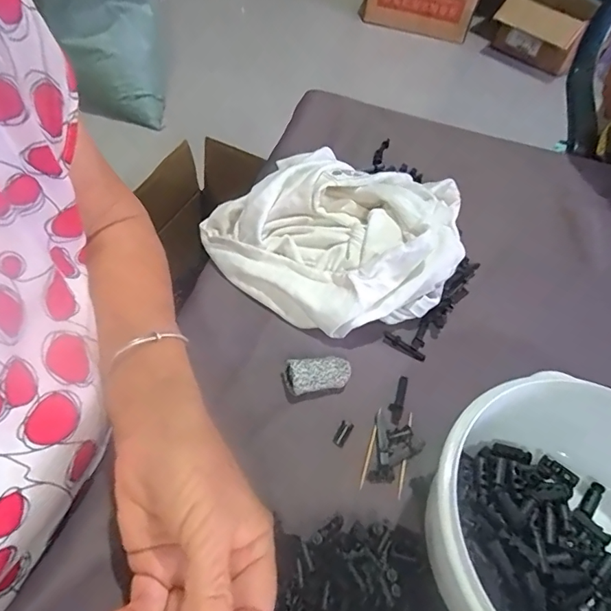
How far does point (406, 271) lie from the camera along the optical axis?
1.188 feet

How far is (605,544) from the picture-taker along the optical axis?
0.287m

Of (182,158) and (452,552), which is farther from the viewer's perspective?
(182,158)

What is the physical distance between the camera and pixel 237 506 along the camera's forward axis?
0.227m

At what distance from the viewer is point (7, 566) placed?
0.744 ft

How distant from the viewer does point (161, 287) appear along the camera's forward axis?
0.318 m

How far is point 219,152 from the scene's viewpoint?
840mm

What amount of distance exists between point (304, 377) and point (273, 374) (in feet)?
0.096

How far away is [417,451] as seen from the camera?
31.9 centimetres

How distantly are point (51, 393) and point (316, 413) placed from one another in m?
0.171

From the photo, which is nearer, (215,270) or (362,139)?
(215,270)

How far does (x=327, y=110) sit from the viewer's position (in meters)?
0.570

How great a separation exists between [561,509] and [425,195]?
0.248 meters

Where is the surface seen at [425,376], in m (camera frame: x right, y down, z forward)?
(0.091, 0.054, 0.355)

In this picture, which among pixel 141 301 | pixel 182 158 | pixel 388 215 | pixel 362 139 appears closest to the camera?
pixel 141 301

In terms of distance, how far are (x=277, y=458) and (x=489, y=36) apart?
1936 millimetres

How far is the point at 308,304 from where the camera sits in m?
0.357

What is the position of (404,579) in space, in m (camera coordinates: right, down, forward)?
(0.056, 0.156, 0.266)

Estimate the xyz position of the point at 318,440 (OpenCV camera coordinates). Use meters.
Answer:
(0.009, 0.093, 0.323)

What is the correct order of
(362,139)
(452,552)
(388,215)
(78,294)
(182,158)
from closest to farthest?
(452,552), (78,294), (388,215), (362,139), (182,158)

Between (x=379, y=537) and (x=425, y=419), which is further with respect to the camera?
(x=425, y=419)

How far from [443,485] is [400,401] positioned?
10.0 centimetres

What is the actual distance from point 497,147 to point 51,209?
17.36 inches
